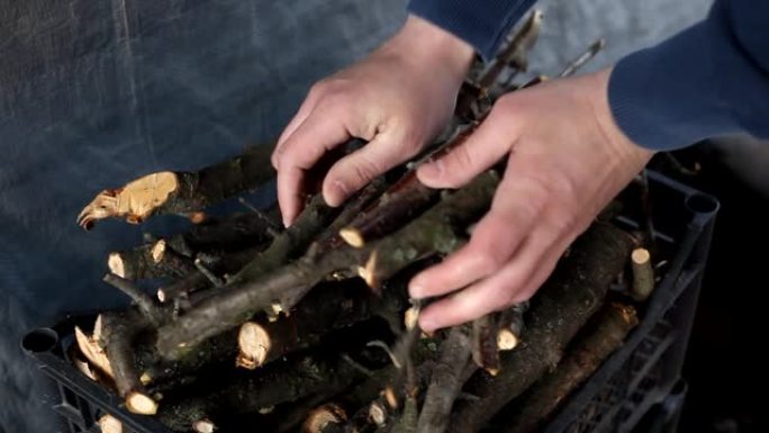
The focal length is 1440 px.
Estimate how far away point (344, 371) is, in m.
1.155
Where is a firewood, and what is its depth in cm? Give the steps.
Location: (313, 270)
Endpoints: (157, 341), (491, 196)
Size in pixels = √((491 - 157)² + (341 - 196)²) = 364 px
Real size ≈ 25.0 cm
Depth = focal length × real size / size in pixels = 1440 × 25.0 / 364 = 98.9 cm
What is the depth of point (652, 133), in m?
0.940
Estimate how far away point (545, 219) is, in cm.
93.5
